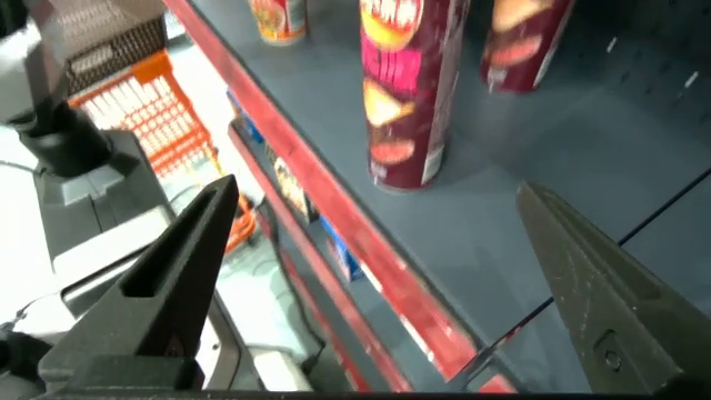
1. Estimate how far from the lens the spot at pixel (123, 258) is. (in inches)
16.8 inches.
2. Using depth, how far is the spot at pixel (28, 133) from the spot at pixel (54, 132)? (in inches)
1.2 inches.
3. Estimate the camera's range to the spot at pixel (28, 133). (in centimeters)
44.9 centimeters.
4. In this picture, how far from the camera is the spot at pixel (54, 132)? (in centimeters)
45.2 centimeters.
